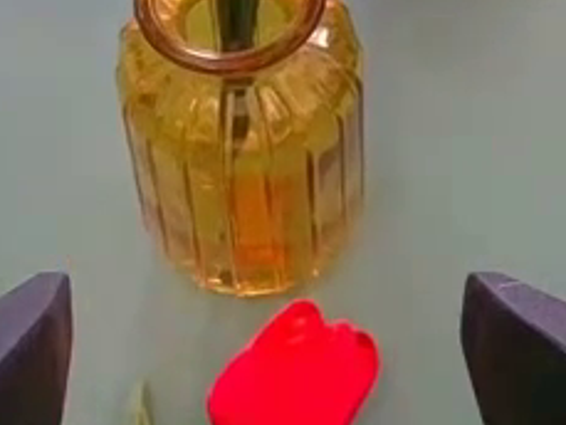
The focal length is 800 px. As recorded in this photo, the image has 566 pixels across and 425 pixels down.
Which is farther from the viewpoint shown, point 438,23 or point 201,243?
point 438,23

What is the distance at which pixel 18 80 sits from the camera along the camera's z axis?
26.8 cm

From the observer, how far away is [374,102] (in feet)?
0.874

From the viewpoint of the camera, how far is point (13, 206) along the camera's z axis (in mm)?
254

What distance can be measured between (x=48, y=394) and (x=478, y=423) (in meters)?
0.167

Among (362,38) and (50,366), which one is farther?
(362,38)

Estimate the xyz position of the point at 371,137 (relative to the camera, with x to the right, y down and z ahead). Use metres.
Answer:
(0.028, -0.025, 0.262)

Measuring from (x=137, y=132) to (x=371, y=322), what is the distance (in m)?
0.102

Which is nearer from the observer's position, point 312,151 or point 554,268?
point 312,151

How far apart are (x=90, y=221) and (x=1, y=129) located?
1.83 inches

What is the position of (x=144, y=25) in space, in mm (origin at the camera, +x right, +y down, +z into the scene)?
(-27, -36, 153)

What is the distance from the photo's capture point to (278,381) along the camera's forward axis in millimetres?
217

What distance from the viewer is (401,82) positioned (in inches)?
10.57

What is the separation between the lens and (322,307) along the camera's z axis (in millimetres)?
243

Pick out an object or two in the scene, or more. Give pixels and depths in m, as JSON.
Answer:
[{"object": "yellow vase", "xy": [240, 149], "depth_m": 0.171}]

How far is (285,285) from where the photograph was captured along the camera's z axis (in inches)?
9.35

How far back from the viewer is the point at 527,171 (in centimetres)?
25.8
